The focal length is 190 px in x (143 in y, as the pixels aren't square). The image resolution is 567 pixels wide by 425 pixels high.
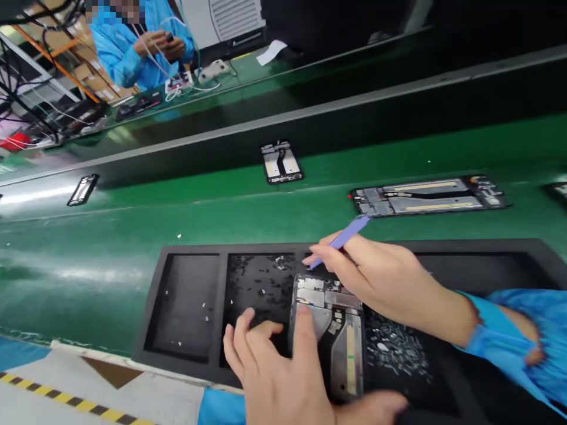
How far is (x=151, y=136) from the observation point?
174.0cm

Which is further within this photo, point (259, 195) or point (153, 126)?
point (153, 126)

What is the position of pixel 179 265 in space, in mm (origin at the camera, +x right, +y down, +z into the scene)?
(-190, 131, 305)

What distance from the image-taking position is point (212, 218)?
370mm

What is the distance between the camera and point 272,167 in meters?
0.443

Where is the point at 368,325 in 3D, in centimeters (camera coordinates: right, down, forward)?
(9.5, 17.9, 26.6)

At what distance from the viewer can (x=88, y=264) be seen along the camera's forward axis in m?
0.315

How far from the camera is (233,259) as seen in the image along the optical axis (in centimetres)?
30.7

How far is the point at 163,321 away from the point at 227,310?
0.370 ft

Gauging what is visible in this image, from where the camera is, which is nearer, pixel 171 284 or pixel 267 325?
pixel 267 325

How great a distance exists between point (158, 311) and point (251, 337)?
0.188 metres

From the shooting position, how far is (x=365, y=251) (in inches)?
7.59

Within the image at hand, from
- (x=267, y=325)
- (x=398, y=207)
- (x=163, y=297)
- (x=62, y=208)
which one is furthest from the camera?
(x=62, y=208)

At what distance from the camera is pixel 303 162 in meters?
0.448

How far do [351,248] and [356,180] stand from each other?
0.821 feet

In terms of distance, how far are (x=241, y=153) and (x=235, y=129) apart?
13.4cm

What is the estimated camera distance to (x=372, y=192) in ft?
1.256

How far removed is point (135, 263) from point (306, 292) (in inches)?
13.15

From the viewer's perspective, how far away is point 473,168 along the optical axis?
0.413 meters

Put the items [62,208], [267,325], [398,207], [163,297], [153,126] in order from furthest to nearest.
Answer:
[153,126] > [62,208] > [398,207] > [163,297] > [267,325]

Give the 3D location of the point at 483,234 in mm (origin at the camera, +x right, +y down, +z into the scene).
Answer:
(246, 39, 343)

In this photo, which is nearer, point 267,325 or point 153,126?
point 267,325

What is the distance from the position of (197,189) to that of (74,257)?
385mm
